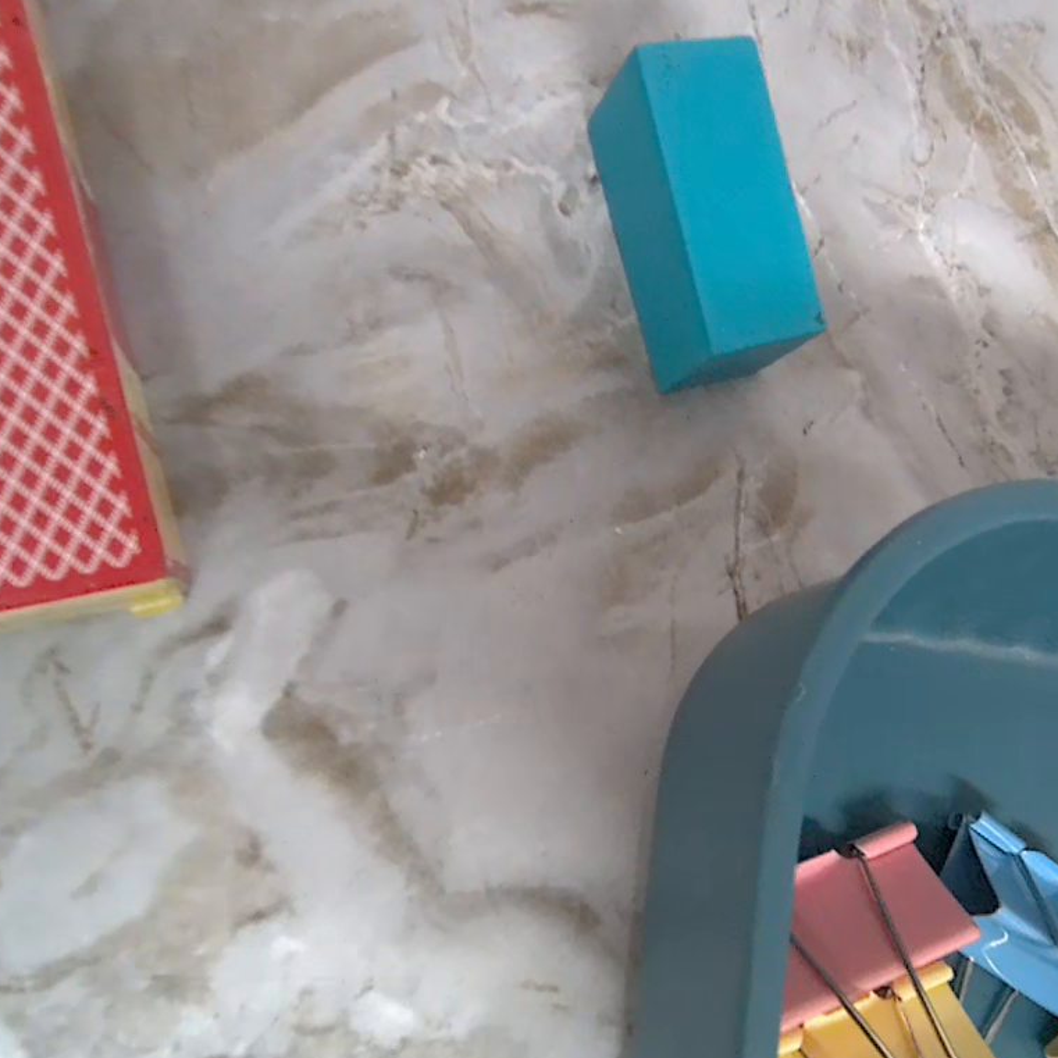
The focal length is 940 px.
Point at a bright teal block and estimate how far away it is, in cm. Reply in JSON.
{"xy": [683, 127], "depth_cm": 16.0}
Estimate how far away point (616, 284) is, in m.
0.182
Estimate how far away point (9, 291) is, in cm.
12.6
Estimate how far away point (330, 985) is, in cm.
16.0
